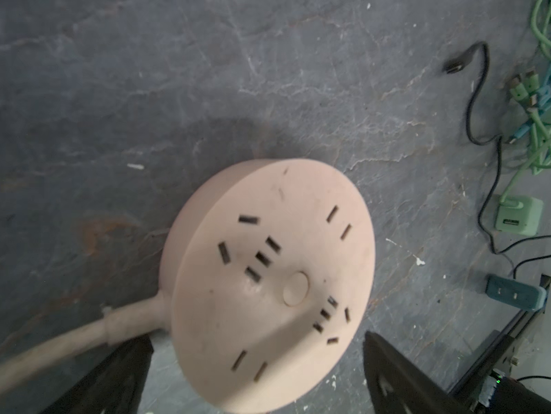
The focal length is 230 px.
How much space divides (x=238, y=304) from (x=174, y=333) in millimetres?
22

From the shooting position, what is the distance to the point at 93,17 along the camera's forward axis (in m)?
0.071

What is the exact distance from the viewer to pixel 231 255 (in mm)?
78

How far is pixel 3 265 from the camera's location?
0.066 m

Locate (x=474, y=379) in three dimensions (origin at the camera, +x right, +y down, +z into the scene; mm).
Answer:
(256, 208, 318)

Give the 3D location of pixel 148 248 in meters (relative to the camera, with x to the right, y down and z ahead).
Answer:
(-0.051, 0.016, 0.089)

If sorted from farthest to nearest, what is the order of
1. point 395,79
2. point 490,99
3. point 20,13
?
point 490,99, point 395,79, point 20,13

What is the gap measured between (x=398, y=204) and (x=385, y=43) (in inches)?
3.96

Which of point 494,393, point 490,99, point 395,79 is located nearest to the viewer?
point 395,79

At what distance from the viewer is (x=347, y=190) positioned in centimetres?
10.5

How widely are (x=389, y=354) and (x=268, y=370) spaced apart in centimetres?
4.5

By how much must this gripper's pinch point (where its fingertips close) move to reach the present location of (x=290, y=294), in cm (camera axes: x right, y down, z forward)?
(1.5, -1.9, 0.1)

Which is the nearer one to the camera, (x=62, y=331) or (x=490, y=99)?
(x=62, y=331)

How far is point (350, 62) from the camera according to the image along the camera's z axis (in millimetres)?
135

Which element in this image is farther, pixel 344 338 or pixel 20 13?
pixel 344 338

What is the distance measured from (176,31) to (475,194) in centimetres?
29.9

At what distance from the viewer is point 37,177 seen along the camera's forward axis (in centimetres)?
6.8

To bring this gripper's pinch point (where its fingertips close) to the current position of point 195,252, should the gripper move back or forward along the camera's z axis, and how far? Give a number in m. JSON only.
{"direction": "back", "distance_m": 0.022}

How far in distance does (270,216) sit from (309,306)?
4.3cm

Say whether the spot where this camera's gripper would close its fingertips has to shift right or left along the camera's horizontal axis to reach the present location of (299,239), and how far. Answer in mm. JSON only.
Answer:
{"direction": "right", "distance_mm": 18}

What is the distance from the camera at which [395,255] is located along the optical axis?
18.9 centimetres

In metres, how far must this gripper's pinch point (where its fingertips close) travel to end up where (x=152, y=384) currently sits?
0.050

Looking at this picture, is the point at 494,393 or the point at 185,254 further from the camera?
the point at 494,393

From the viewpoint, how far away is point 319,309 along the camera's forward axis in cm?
10.4

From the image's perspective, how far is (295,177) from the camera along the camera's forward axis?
0.089 m

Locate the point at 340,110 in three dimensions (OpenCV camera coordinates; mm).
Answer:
(36, -51, 136)

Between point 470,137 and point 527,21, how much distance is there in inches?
5.95
